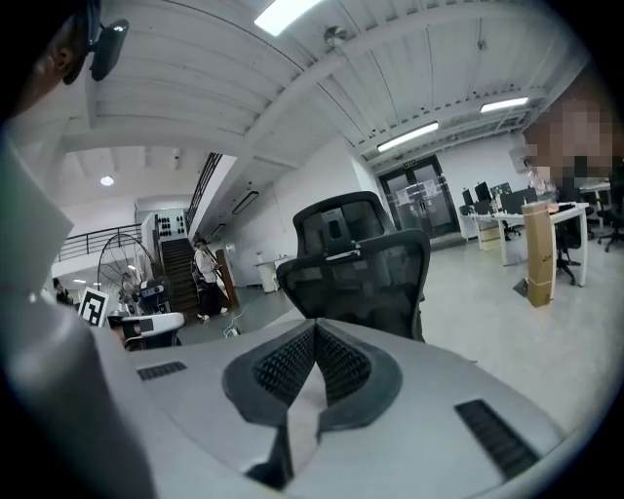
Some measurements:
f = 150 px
**Question:** From this vantage point, how far off is the chair at 366,268?
**Answer:** From the lens, the chair at 366,268 is about 0.41 m away.

**Question:** I'd like to know the distance between the person at 207,278 and point 219,125.
**Answer:** Taking depth into account, the person at 207,278 and point 219,125 are 2.87 m apart.

**Question:** Range to the person at 207,278?
**Answer:** From where the picture was taken, the person at 207,278 is about 2.74 m away.

